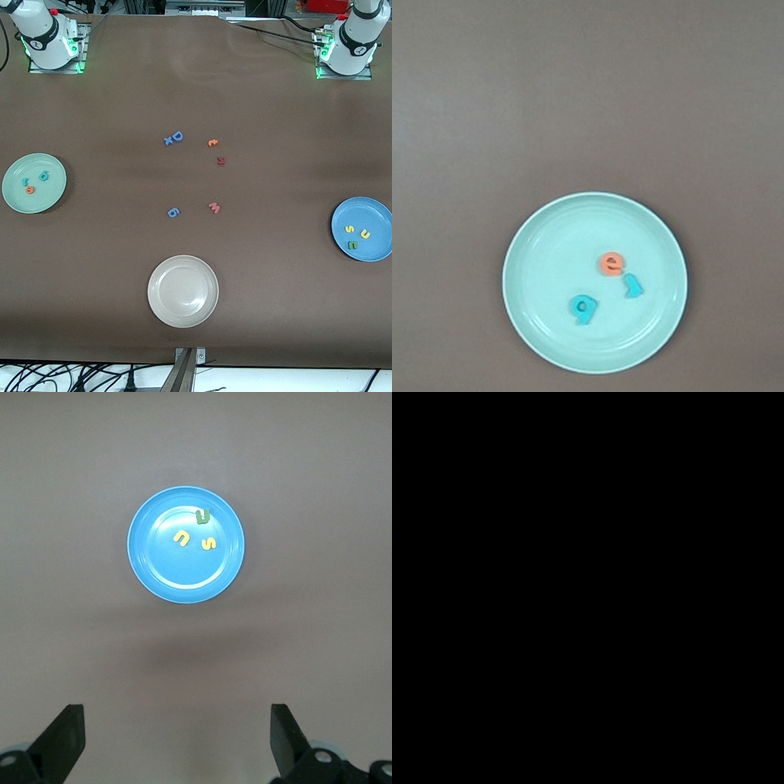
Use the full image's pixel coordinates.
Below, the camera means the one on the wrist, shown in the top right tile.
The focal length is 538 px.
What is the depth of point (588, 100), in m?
0.56
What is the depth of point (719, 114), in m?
0.56
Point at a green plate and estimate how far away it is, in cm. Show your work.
Location: (634, 334)
Endpoints: (502, 283), (687, 283)
Size in pixels = 687 - 502 = 185 px
True size: about 19.9 cm
Depth = focal length * true size / size in pixels = 538 * 19.9 / 185 = 57.9 cm
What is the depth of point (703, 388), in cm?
61.2
